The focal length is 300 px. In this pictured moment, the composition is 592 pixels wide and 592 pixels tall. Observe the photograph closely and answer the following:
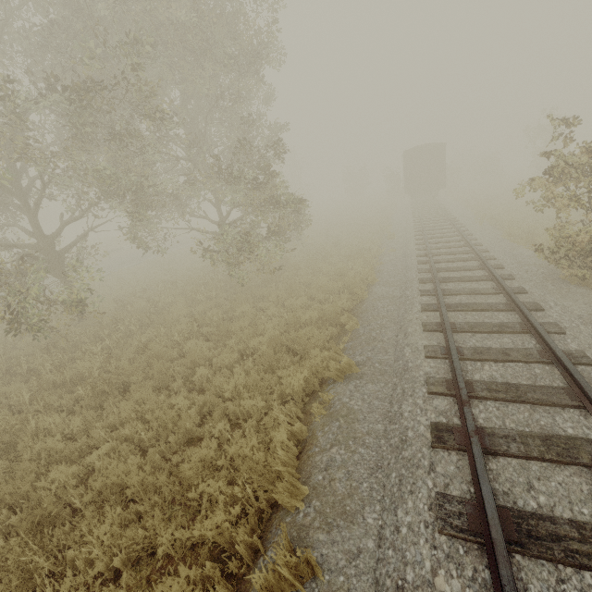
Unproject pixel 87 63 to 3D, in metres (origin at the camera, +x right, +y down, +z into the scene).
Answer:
(-4.93, -5.50, 6.99)

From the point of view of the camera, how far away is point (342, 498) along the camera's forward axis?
358 centimetres

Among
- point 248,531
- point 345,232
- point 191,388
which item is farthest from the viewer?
point 345,232

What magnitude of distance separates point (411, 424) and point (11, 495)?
6173mm

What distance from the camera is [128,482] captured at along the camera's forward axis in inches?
171

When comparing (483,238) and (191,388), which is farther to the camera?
(483,238)

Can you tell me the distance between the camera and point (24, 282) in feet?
28.6

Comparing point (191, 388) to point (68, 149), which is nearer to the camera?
point (191, 388)

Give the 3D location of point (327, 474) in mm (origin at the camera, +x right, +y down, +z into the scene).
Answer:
(423, 2360, 3924)

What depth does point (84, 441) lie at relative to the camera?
569 centimetres

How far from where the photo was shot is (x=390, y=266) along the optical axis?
11.8 meters

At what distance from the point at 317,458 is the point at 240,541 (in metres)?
1.34

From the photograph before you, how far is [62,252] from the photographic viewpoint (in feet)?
38.4

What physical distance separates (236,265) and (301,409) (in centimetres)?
664

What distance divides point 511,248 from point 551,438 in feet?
33.7

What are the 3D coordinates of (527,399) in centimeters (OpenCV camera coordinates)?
(334, 148, 426)

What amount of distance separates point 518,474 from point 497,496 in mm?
413

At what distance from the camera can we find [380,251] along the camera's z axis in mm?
14516

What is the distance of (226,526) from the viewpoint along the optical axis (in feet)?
11.6

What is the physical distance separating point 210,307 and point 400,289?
681 cm

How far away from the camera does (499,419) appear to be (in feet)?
13.4

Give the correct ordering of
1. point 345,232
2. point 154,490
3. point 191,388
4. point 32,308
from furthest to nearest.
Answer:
point 345,232, point 32,308, point 191,388, point 154,490

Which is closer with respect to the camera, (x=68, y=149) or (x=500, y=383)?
(x=500, y=383)
